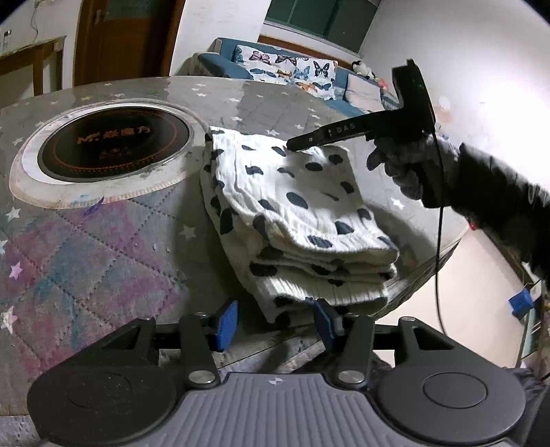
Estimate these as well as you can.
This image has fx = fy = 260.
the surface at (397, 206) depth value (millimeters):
362
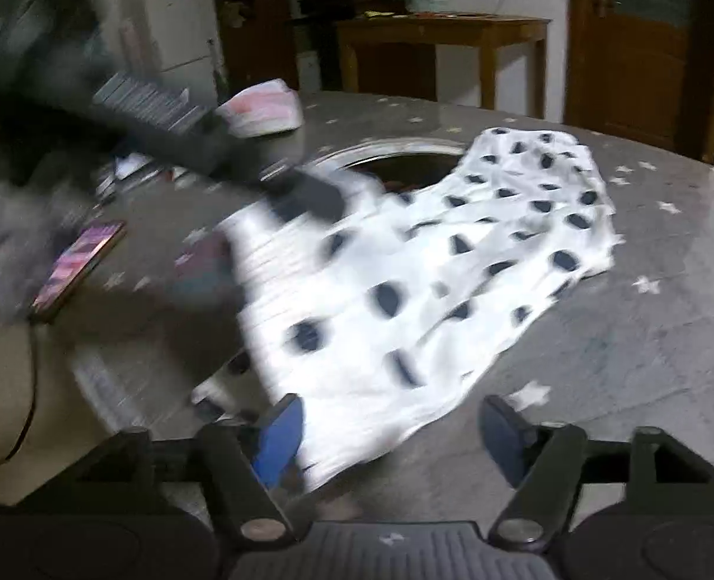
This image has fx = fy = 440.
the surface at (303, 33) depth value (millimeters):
3507
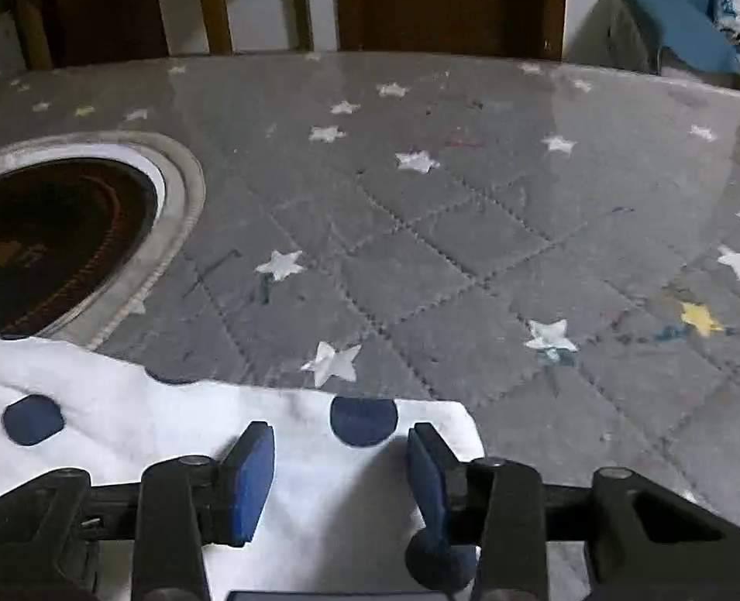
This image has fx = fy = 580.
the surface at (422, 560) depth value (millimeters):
126
